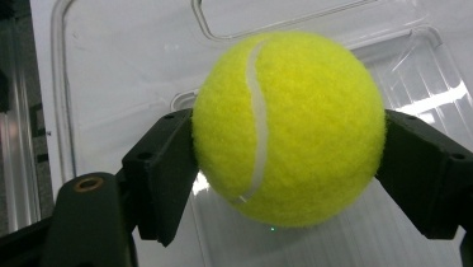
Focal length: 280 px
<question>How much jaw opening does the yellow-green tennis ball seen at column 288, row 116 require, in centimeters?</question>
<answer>Probably around 6.6 cm.</answer>
